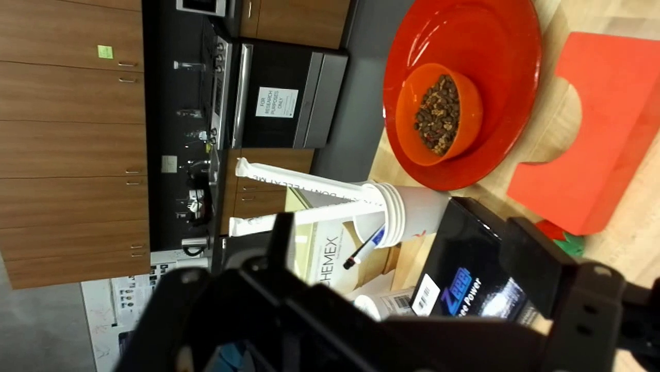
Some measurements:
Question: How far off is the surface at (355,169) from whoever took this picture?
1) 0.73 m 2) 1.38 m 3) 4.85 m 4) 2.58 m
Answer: 4)

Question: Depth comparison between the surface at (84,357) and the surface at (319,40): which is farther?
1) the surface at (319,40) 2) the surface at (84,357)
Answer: 2)

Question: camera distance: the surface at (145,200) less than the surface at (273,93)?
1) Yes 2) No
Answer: 2)

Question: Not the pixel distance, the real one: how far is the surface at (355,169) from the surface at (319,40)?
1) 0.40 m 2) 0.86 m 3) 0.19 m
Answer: 2)

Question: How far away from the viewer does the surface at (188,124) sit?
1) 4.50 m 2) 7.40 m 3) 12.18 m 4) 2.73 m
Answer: 4)

